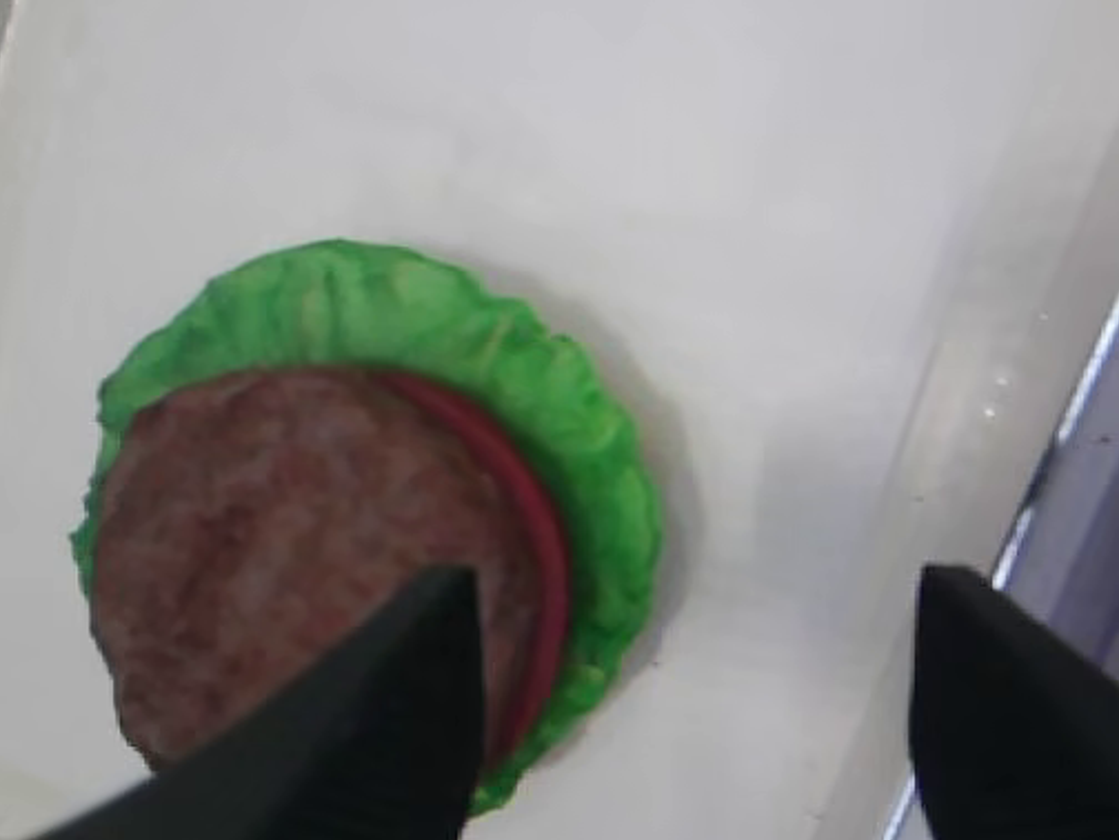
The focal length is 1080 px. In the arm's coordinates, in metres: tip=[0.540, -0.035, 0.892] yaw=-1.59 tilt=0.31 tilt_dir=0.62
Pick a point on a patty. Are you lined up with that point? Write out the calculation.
Patty: pixel (276, 498)
Going straight down, the gripper lands at: (786, 469)
Gap right in the image ≈ -0.083 m
Gap up in the image ≈ 0.000 m
Image right, in the arm's axes = (cos(yaw), sin(yaw)) = (cos(-1.59), sin(-1.59)) = (-0.019, -1.000)
Image up, in the arm's axes = (-sin(yaw), cos(yaw)) = (1.000, -0.019)
Move = gap right · image right + gap up · image up = -0.083 · (-0.019, -1.000) + 0.000 · (1.000, -0.019) = (0.002, 0.083) m
Goal = tip + move = (0.540, -0.035) + (0.002, 0.083) = (0.542, 0.048) m
Distance to move = √(0.002² + 0.083²) = 0.083 m
Lined up (within 0.02 m)? 0.083 ≥ 0.02, so no
